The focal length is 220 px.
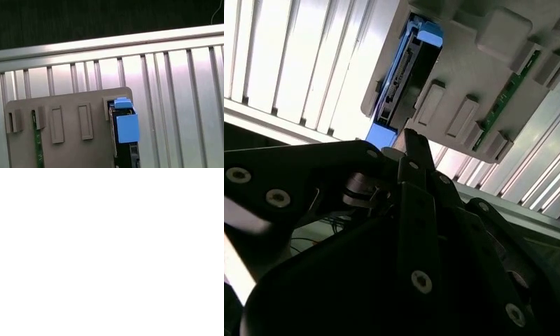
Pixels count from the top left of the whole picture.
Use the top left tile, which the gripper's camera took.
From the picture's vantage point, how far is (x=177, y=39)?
0.39 metres

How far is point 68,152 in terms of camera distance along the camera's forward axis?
359mm

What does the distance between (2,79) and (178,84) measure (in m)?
0.30

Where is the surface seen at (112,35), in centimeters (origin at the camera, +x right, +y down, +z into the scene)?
(0.4, -26.1, 119.8)

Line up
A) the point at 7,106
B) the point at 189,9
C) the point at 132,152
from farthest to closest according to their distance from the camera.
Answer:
the point at 189,9
the point at 7,106
the point at 132,152

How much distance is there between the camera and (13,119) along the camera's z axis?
0.34 m

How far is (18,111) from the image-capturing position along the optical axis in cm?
35.1

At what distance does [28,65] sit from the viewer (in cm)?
37.6

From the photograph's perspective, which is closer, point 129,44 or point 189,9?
point 129,44

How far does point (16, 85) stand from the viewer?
14.70 inches

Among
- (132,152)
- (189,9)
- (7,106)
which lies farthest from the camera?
(189,9)

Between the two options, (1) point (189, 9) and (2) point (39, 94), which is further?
(1) point (189, 9)

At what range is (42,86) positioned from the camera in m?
0.37

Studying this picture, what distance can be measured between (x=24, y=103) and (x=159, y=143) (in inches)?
9.15

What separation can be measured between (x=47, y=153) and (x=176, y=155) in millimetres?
212

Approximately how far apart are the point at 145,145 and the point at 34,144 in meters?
0.18

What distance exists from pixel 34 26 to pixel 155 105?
1.02 m

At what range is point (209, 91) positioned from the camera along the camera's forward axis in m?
0.38

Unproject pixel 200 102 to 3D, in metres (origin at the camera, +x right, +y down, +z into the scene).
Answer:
(0.149, 0.031, 0.375)

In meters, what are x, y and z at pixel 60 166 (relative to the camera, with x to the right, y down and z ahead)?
(-0.082, 0.133, 0.357)

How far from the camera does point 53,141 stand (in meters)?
0.35

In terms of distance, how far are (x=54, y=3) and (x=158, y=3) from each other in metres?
0.56
